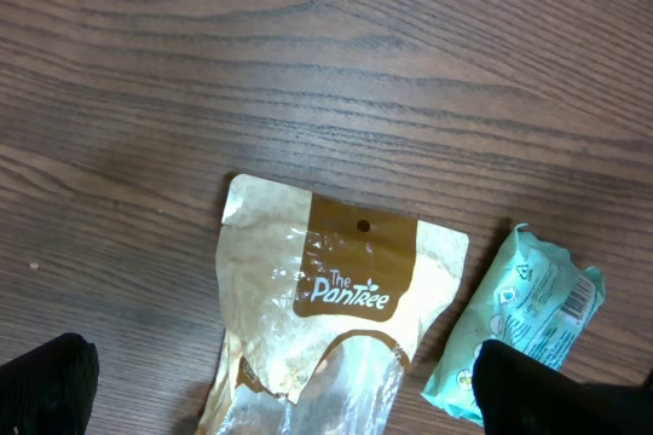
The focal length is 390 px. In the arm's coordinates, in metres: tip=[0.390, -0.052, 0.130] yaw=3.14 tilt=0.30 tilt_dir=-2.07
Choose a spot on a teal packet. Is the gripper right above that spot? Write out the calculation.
Teal packet: at (537, 300)
Going straight down, the gripper lands at: (249, 245)
Offset right in the picture ≈ 0.173 m
Offset up in the picture ≈ -0.041 m
Picture right, in the arm's axes = (cos(yaw), sin(yaw)) = (cos(3.14), sin(3.14)) = (-1.000, 0.002)
Picture up, in the arm's axes = (-sin(yaw), cos(yaw)) = (-0.002, -1.000)
Move = offset right · picture right + offset up · picture up = 0.173 · (-1.000, 0.002) + (-0.041) · (-0.002, -1.000) = (-0.173, 0.041) m
Goal = tip + move = (0.390, -0.052) + (-0.173, 0.041) = (0.217, -0.011) m
Length of the move = √((-0.173)² + 0.041²) = 0.178 m
Lined up (within 0.02 m)? 0.178 ≥ 0.02, so no
